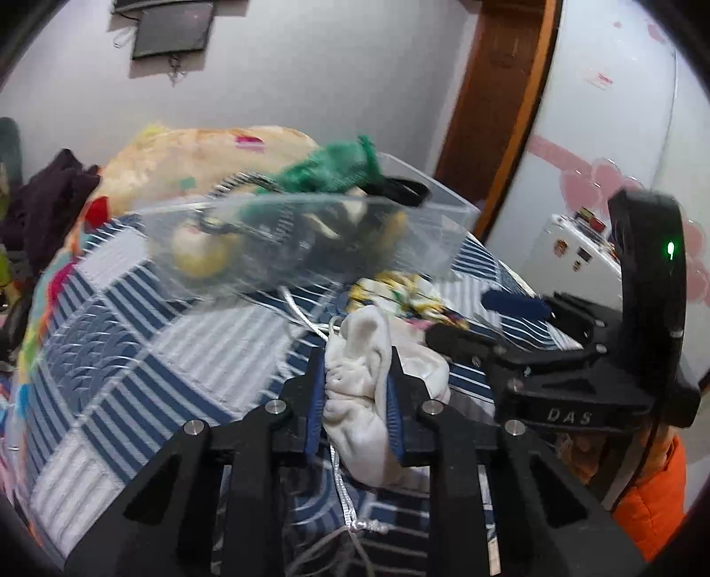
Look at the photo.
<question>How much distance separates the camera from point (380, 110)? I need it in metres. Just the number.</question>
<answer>1.623</answer>
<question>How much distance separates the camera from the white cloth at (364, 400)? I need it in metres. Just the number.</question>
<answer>0.100</answer>
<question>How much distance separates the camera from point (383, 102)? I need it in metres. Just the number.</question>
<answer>1.582</answer>
